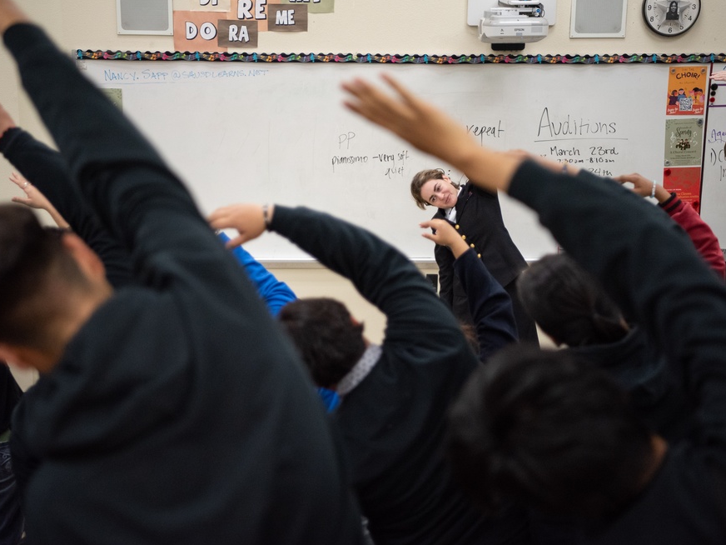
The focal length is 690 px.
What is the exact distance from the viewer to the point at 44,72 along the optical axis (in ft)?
2.36

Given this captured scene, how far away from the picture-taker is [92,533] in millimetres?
599

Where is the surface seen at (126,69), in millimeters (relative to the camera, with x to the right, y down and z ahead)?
(-1299, -1112, 3775)

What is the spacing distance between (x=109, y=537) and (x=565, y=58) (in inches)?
147

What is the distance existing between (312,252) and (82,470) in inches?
22.9

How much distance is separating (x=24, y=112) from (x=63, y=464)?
3.72m

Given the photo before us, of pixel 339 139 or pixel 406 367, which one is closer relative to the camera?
pixel 406 367

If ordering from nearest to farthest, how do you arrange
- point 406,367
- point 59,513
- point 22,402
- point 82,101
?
point 59,513
point 82,101
point 406,367
point 22,402

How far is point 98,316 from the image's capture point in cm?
60

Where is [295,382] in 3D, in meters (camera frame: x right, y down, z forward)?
(-0.06, 0.11, 0.66)

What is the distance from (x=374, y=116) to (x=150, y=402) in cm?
35

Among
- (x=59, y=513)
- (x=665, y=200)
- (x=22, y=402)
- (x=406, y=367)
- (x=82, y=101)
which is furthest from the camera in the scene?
(x=665, y=200)

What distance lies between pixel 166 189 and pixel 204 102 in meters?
3.31

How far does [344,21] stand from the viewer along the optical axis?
377cm

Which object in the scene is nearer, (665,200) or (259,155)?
(665,200)

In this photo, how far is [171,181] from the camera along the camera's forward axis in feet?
2.35

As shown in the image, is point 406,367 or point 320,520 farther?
point 406,367

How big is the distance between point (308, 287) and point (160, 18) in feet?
5.50

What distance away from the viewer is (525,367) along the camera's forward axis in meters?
0.63

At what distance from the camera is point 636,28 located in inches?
149

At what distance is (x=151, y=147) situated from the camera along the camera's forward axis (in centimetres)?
73

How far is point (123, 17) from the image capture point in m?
3.72

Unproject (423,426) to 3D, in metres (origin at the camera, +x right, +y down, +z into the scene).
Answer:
(0.09, 0.23, 1.01)
